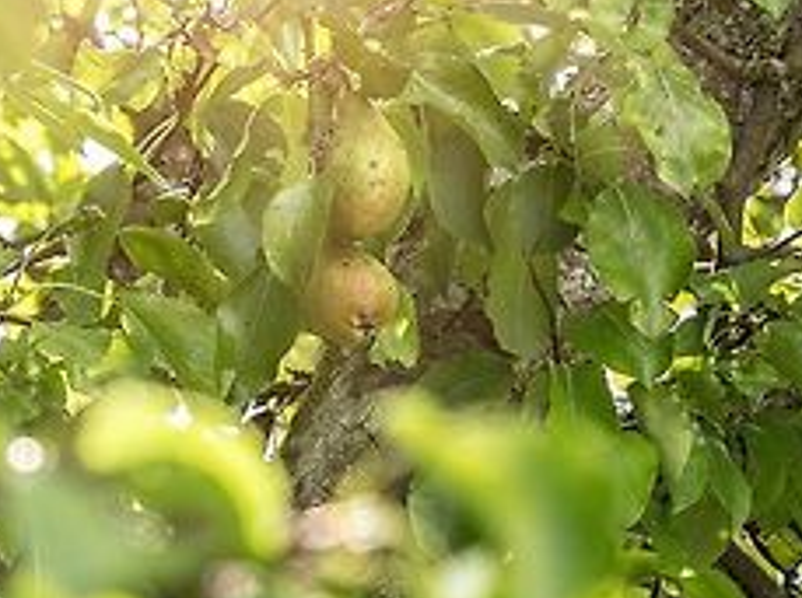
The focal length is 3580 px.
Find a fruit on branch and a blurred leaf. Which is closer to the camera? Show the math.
Fruit on branch: pixel (365, 173), depth ≈ 156.2 cm
Blurred leaf: pixel (190, 466), depth ≈ 84.6 cm
Comparison: 84.6 < 156.2
Closer to the camera: blurred leaf
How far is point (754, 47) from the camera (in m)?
1.837
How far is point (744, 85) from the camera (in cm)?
184.0
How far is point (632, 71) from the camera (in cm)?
156.3
